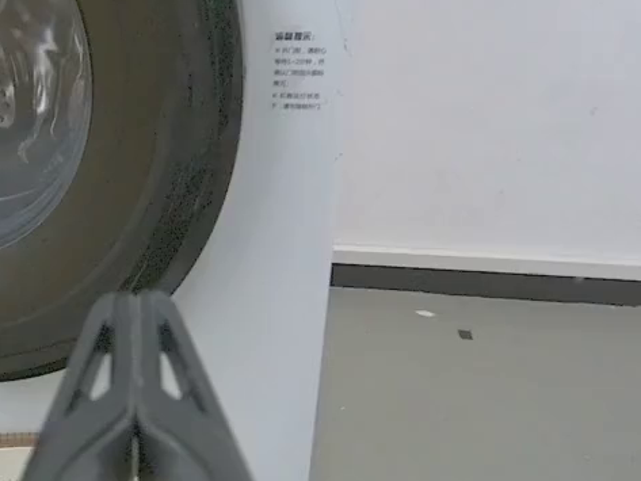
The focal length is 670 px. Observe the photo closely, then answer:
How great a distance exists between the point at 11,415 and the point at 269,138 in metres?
0.345

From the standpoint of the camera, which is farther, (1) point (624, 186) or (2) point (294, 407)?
(1) point (624, 186)

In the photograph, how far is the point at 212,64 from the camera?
1.183ft

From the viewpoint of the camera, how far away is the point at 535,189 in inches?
39.83

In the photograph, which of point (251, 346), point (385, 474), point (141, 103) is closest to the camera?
point (141, 103)

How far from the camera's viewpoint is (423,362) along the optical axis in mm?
955

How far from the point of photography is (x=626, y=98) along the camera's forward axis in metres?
0.966

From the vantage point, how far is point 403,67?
93.2cm

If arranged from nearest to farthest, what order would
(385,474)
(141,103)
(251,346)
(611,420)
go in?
(141,103) < (251,346) < (385,474) < (611,420)

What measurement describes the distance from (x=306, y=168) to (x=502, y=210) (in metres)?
0.638

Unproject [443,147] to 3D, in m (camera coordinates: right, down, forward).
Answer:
(0.158, -0.125, 0.983)

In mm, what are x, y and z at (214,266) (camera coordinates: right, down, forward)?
(-74, 18, 474)

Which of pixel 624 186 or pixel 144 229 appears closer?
pixel 144 229

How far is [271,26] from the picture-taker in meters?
0.397

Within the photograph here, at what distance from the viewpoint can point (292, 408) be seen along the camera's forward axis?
0.537 m

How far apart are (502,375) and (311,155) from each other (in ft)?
1.992

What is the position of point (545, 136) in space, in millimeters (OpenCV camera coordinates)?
(281, -134, 980)

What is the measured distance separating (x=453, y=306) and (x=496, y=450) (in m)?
0.289

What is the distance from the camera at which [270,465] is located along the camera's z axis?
1.860ft

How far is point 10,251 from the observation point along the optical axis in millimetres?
455

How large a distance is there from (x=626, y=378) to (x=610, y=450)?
0.146 metres

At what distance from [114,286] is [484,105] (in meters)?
0.656

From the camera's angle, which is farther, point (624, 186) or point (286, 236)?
point (624, 186)
